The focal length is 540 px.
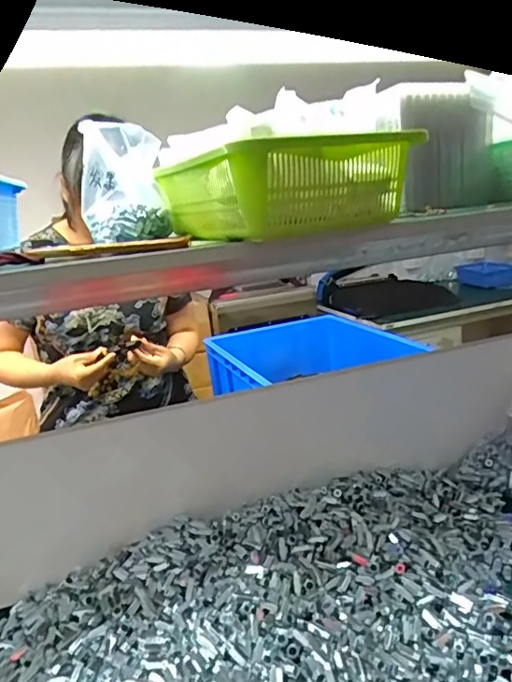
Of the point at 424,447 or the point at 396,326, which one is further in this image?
the point at 396,326

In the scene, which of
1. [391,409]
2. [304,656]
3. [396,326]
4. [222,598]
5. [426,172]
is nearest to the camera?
[304,656]

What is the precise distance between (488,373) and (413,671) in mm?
555

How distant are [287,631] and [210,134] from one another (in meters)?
0.513

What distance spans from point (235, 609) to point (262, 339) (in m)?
0.959

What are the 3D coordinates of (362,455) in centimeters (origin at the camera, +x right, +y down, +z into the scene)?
(19.3, 20.6, 97.0)

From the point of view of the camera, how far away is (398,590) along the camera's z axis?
2.028 feet

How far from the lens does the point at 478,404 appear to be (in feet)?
3.222

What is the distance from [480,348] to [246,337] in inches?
26.39

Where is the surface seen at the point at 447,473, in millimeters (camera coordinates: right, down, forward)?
(312, 216, 879)

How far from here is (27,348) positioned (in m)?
1.253

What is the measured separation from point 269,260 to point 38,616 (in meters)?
0.512

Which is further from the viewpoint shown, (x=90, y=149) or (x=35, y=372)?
(x=35, y=372)

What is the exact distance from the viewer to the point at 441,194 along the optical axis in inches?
31.53

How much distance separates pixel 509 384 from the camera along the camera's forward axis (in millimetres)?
964

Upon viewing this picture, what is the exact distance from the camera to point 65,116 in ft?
4.147

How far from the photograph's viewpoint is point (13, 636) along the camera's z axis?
2.108ft

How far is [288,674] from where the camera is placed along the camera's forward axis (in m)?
0.496

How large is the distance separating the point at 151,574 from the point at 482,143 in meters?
0.740

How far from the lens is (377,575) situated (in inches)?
24.93

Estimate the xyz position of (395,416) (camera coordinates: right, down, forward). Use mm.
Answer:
(247, 133, 954)

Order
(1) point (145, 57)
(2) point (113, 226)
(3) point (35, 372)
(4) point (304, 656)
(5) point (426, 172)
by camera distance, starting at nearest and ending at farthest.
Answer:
(4) point (304, 656) < (2) point (113, 226) < (5) point (426, 172) < (3) point (35, 372) < (1) point (145, 57)

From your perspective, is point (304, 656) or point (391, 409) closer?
point (304, 656)
